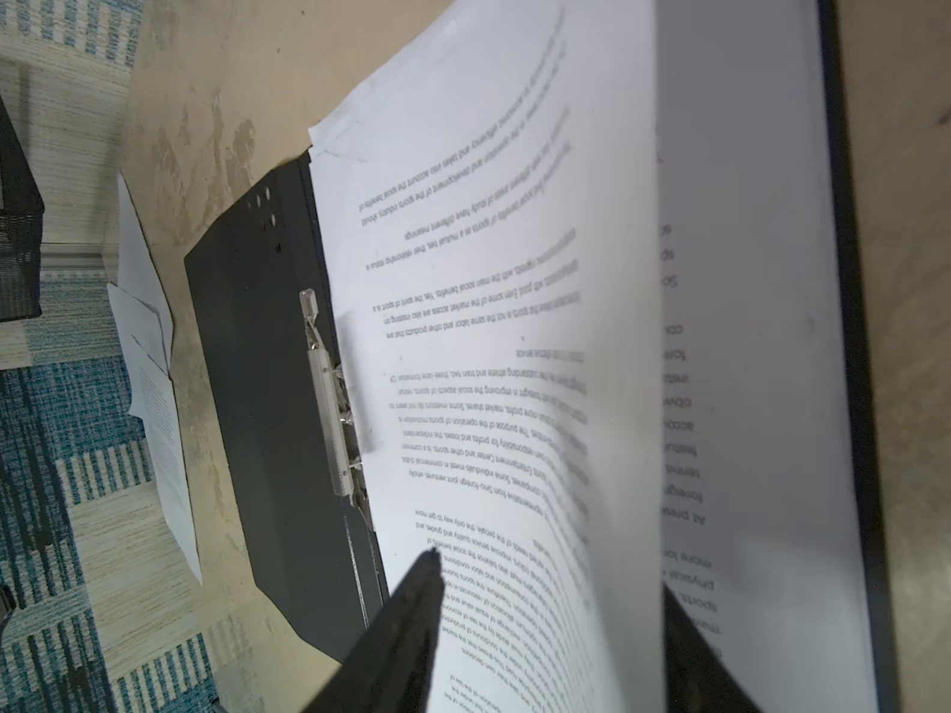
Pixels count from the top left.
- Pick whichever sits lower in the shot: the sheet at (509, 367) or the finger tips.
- The finger tips.
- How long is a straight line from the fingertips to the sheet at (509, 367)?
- 7.2 cm.
